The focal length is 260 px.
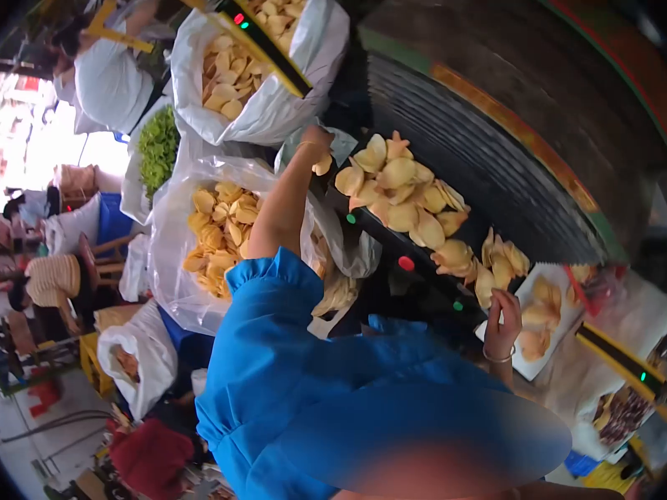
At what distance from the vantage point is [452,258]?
500 mm

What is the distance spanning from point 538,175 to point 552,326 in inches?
17.67

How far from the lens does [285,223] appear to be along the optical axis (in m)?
0.384

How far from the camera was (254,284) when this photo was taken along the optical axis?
0.263 metres

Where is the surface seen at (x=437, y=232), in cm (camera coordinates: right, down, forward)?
(21.1, -3.6, 49.4)

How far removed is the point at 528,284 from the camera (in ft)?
1.680

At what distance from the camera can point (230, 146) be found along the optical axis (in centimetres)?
89.3

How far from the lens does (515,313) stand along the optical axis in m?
0.345

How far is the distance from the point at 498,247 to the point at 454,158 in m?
0.235

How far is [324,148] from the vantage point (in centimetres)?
53.0

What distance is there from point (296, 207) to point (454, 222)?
33.6cm

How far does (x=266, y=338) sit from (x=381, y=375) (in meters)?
0.098

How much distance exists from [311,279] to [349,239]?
0.550 m

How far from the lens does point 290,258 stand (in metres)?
0.287

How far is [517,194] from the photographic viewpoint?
1.057 ft

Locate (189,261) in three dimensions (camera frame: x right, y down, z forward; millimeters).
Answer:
(-493, 38, 781)

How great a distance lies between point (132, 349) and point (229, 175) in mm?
1110

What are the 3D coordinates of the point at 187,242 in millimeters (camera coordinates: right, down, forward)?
(-536, -30, 839)
